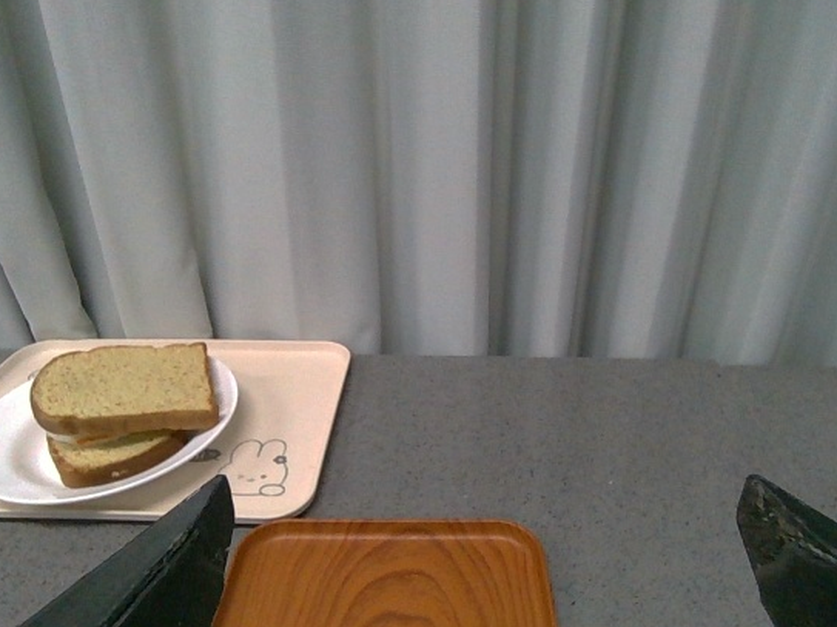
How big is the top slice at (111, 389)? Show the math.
True size: about 14.1 cm
Edge pixels: (31, 393), (211, 386)
Size in pixels = sqrt((211 - 31)^2 + (393 - 386)^2) = 180 px
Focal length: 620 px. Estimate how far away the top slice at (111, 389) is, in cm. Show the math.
Depth = focal length * true size / size in pixels = 620 * 14.1 / 180 = 48.6 cm
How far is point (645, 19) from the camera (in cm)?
54.9
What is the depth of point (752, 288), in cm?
64.4
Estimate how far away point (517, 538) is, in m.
0.449
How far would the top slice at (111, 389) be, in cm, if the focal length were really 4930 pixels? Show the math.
Depth = focal length * true size / size in pixels = 4930 * 14.1 / 180 = 386.2 cm
